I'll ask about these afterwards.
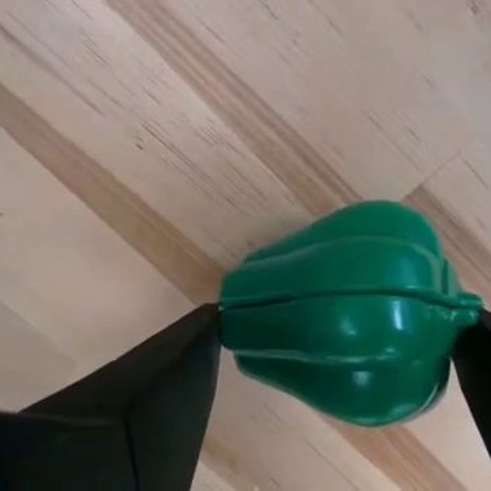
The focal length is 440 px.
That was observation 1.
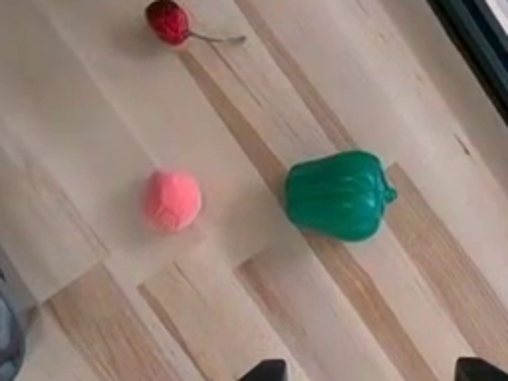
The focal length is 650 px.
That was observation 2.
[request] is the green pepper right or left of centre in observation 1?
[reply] right
